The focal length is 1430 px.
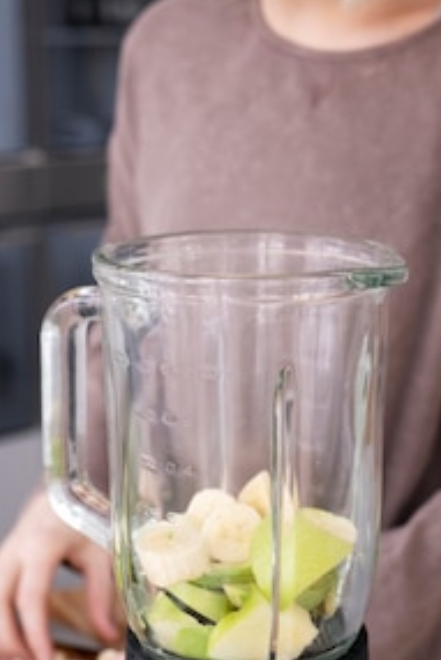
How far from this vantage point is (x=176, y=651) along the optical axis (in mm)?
574

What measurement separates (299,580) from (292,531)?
2 cm

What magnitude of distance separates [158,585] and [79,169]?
78.5 inches

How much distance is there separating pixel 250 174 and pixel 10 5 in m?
1.54

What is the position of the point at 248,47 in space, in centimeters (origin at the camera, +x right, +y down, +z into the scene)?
(2, -20, 102)

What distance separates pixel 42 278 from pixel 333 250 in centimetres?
190

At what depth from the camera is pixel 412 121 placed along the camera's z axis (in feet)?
2.99

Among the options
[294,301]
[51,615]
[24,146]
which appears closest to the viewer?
[294,301]

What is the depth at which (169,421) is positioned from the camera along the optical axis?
0.60m

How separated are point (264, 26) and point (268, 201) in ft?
0.46

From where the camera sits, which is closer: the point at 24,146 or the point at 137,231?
the point at 137,231

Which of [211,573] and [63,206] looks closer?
[211,573]

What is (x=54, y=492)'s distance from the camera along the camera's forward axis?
0.63 m

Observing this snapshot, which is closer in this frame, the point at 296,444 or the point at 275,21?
the point at 296,444

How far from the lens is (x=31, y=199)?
248 centimetres

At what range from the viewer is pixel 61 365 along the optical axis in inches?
23.6

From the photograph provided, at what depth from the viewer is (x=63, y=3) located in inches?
97.3

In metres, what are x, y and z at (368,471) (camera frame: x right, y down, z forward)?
(0.06, 0.06, 0.61)

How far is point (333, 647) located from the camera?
1.91 ft

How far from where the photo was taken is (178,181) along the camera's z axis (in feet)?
3.32

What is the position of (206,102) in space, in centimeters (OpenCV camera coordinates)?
(-1, -16, 102)

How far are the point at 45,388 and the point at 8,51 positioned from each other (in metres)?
1.90

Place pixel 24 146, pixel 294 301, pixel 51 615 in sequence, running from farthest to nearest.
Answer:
1. pixel 24 146
2. pixel 51 615
3. pixel 294 301
